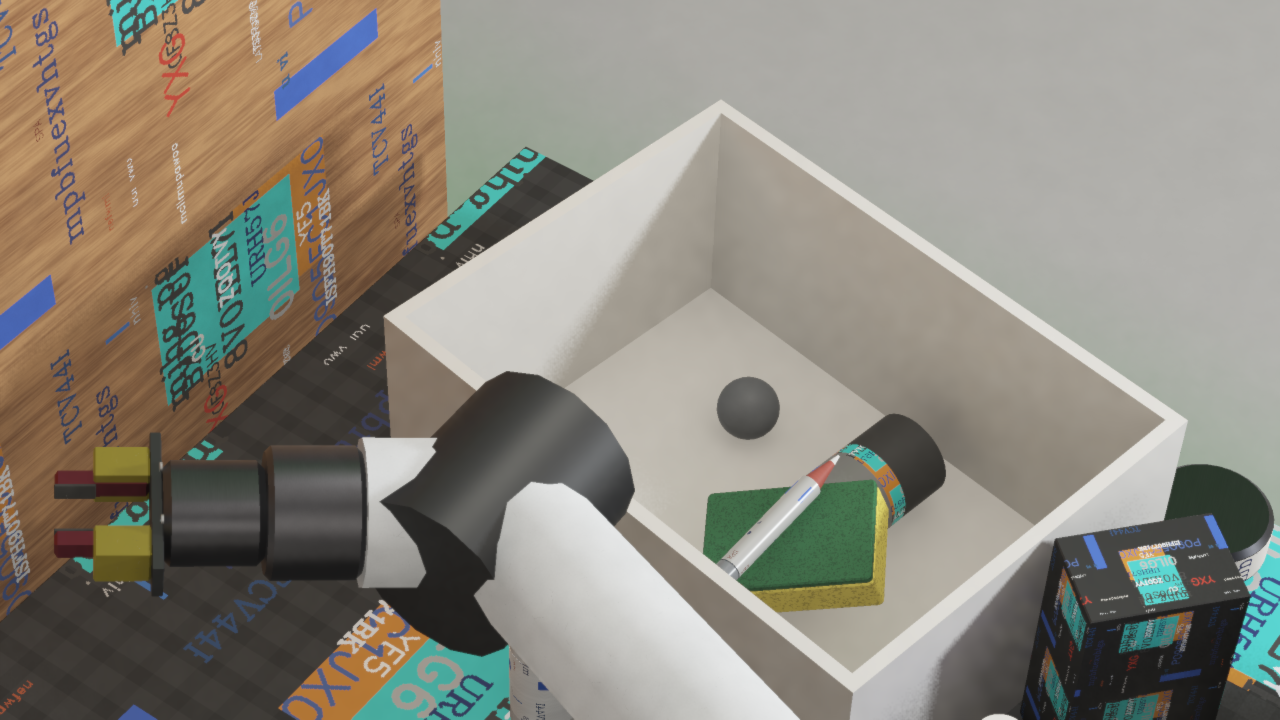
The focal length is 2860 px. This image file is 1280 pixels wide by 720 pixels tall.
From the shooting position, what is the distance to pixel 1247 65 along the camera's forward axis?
3381mm

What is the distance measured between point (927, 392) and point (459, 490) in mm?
554

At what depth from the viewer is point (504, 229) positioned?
82.08 inches

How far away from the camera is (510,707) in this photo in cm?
177.5

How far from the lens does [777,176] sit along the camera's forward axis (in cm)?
191.3

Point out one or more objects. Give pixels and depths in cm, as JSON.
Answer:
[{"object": "box", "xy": [1137, 624], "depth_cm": 164.1}, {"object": "marker", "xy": [775, 521], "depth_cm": 174.3}]

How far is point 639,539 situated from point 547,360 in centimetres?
27.9

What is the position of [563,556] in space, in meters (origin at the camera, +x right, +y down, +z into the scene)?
(-0.038, 0.097, 1.406)

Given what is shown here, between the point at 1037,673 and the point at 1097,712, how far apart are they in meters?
0.059

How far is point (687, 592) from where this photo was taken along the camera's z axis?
5.500 feet

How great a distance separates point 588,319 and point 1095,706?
1.509 feet

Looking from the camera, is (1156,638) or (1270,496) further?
(1270,496)

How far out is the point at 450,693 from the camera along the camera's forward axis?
1797mm

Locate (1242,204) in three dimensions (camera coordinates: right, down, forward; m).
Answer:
(0.678, -0.175, 3.216)

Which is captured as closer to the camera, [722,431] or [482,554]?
[482,554]

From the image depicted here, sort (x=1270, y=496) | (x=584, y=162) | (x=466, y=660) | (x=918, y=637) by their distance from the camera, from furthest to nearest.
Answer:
(x=584, y=162) > (x=1270, y=496) > (x=466, y=660) > (x=918, y=637)

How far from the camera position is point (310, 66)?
2.011m

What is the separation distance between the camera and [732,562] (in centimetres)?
172.3
